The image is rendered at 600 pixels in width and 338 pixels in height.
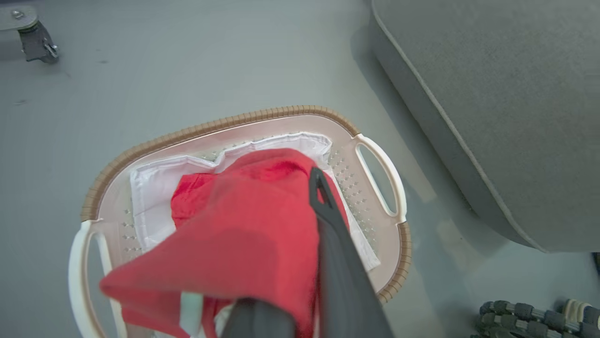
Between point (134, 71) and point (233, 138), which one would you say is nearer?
point (233, 138)

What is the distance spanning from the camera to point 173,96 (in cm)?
39.8

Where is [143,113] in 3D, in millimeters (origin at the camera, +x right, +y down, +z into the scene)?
(-264, -80, 374)

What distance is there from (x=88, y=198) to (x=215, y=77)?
313 millimetres

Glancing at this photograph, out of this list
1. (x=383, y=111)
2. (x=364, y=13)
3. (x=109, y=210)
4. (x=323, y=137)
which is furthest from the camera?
(x=364, y=13)

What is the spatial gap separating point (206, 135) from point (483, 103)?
0.39 metres

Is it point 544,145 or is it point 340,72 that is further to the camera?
point 340,72

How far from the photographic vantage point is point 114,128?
0.35m

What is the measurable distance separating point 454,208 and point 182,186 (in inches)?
20.00

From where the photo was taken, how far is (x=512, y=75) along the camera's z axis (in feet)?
0.94

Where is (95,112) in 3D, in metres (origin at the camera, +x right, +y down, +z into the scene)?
(-0.333, -0.079, 0.355)

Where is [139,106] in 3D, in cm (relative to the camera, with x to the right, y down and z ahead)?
(-27.3, -9.2, 37.6)

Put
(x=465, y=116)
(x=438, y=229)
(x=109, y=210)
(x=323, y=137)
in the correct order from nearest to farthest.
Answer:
(x=109, y=210) → (x=323, y=137) → (x=465, y=116) → (x=438, y=229)

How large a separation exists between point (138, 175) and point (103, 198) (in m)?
0.04

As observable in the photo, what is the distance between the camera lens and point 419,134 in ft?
1.68

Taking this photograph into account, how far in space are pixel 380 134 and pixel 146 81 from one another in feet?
1.51

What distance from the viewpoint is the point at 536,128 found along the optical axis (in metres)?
0.28

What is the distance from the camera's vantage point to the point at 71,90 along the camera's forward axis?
35.6 cm

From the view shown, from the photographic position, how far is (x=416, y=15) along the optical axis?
370mm

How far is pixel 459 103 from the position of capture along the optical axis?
0.36m

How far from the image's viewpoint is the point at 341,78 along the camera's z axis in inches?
20.29

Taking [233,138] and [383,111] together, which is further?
[383,111]

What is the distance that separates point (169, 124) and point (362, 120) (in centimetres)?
37.0
